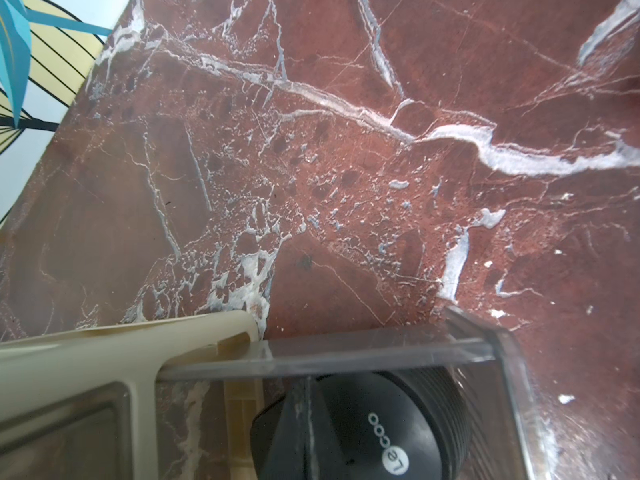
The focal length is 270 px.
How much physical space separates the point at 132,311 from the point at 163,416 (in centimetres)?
7.6

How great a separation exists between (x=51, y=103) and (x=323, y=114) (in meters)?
0.304

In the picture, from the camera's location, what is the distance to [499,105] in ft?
0.469

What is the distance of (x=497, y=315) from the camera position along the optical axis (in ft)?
0.441

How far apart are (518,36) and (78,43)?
371 mm

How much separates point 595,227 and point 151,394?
0.189 m

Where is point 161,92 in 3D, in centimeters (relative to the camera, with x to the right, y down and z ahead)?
(-13.1, -11.3, 21.2)

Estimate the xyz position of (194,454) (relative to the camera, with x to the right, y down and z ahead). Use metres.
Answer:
(-0.083, 0.133, 0.173)

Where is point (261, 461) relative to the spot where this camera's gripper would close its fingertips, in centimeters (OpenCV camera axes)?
(-2.0, 4.0, 2.0)

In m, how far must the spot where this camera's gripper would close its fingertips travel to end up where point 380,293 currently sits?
0.071

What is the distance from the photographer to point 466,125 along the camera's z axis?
0.479ft

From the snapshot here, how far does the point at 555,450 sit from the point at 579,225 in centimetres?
9.3

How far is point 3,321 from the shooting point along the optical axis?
0.806 feet

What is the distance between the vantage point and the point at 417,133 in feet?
0.501

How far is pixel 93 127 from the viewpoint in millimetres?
233

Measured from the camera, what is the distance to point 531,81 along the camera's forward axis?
0.140 m

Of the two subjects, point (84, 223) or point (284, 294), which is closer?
point (284, 294)

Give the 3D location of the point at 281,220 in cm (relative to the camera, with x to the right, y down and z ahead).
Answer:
(-2.5, -1.2, 17.1)

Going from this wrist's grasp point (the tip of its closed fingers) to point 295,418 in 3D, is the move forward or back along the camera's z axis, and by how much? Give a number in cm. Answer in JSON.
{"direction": "back", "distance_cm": 2.1}

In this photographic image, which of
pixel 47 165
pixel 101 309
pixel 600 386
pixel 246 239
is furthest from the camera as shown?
pixel 47 165

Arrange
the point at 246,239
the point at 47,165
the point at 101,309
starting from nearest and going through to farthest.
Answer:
the point at 246,239 < the point at 101,309 < the point at 47,165

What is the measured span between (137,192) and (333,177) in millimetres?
163

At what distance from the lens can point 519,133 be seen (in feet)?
0.457

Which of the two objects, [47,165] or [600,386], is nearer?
[600,386]

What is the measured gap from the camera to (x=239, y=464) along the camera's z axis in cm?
16.3

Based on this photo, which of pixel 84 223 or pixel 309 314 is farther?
pixel 84 223

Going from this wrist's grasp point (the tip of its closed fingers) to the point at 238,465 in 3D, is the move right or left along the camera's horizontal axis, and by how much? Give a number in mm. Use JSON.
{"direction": "left", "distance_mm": 45}
